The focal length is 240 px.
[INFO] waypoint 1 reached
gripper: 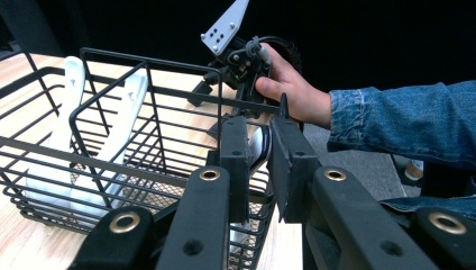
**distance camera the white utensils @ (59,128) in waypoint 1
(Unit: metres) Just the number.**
0.192

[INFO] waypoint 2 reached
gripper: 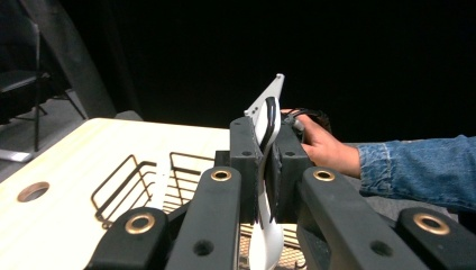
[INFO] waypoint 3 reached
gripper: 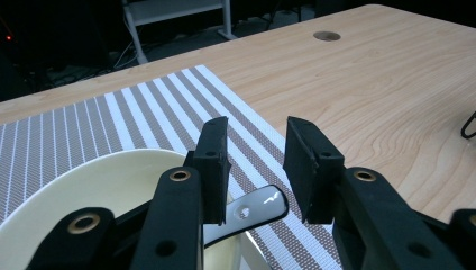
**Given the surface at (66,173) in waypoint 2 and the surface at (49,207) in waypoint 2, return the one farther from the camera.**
surface at (66,173) in waypoint 2

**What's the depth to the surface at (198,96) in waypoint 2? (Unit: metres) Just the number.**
1.223

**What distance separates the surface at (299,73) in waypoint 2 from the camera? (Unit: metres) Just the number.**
0.973

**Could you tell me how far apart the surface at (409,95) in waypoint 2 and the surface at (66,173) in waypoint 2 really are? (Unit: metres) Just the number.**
1.068

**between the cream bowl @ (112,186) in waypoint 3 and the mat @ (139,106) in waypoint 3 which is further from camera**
mat

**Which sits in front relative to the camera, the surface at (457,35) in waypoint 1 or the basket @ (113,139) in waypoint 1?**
basket @ (113,139) in waypoint 1

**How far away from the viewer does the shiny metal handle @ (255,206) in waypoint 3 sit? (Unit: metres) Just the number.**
0.110

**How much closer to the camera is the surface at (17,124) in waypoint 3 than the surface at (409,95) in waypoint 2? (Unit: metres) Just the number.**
0.589

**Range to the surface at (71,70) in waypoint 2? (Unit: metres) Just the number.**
1.329

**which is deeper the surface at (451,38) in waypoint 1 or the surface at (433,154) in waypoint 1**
surface at (451,38) in waypoint 1

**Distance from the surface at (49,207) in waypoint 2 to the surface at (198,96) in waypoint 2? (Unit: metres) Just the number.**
0.887

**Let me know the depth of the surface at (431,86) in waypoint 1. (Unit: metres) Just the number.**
0.320

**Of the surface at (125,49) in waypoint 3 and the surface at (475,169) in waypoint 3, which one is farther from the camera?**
surface at (125,49) in waypoint 3

